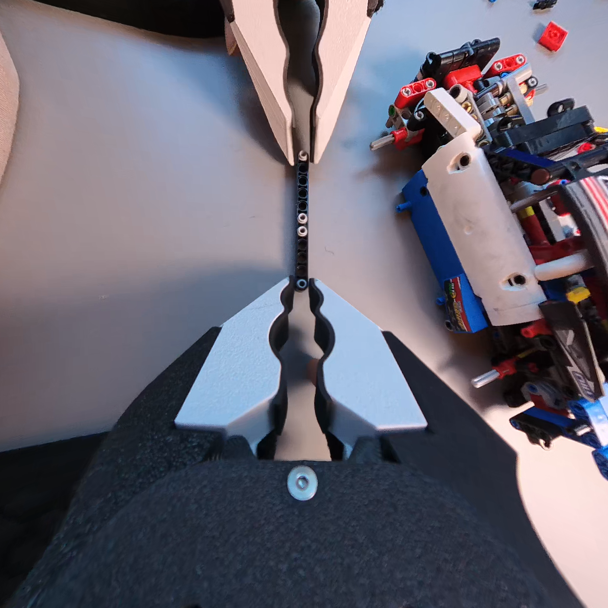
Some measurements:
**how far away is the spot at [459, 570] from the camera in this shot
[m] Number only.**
0.040

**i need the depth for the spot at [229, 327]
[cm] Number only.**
9.6

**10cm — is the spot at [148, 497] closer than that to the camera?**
Yes.

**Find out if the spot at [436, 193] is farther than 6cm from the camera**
Yes.

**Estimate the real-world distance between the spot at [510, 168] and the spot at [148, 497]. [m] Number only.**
0.172

